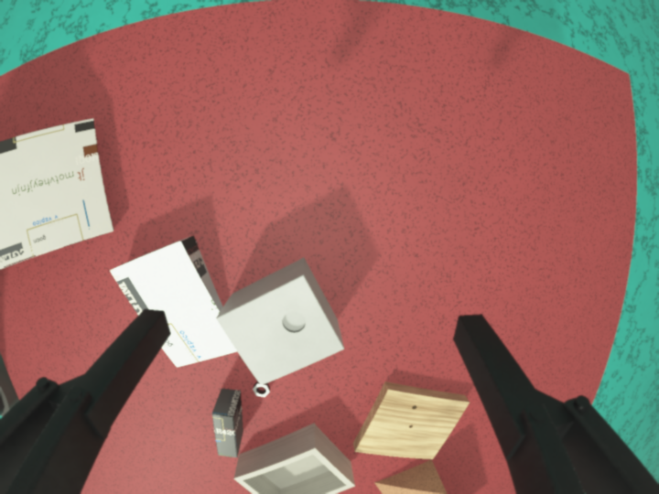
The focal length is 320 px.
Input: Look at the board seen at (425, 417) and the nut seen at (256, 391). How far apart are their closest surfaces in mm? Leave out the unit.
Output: 94
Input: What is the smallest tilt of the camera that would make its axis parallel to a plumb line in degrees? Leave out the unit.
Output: 11
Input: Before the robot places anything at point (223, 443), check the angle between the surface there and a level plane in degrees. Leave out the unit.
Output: 0
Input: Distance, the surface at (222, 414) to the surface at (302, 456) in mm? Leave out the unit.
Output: 79
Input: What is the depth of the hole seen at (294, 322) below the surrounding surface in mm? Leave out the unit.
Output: 3
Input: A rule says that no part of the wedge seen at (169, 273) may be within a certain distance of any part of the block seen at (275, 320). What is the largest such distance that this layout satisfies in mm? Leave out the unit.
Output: 11
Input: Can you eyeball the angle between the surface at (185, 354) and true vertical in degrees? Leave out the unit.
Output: 75
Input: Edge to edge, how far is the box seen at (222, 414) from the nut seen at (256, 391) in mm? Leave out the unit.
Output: 14
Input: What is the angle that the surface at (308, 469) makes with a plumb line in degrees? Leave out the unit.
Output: 90
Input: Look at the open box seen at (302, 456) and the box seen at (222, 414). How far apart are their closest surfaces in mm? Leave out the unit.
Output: 25
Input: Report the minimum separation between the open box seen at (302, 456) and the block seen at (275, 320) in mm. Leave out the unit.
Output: 87
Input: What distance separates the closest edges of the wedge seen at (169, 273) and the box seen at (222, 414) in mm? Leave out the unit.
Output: 30
